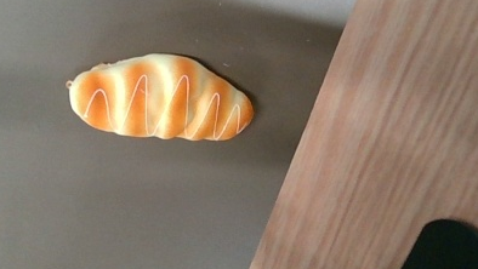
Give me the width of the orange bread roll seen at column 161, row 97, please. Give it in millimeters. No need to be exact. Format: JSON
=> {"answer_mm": 59}
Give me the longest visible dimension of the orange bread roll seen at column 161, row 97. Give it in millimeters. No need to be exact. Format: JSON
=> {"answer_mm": 134}
